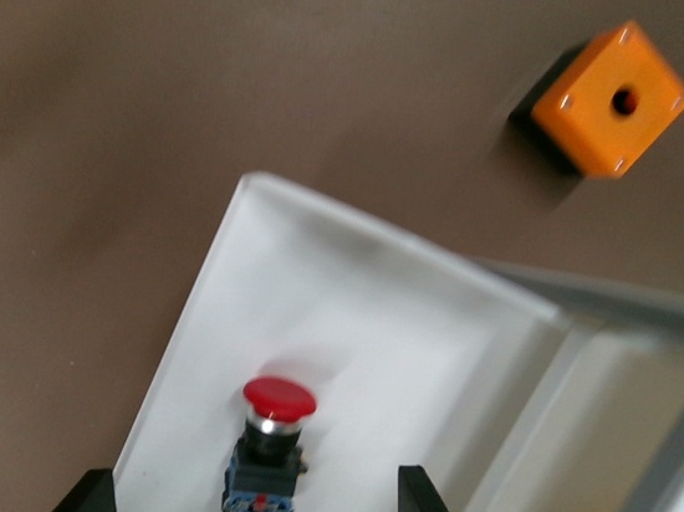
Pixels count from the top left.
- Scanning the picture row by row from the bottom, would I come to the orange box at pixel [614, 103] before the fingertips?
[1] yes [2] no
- [2] no
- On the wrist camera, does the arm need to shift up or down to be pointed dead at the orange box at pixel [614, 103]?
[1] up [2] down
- [1] up
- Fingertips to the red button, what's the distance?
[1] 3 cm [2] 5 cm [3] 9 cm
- [3] 9 cm
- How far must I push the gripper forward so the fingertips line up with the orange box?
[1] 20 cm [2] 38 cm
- [1] 20 cm
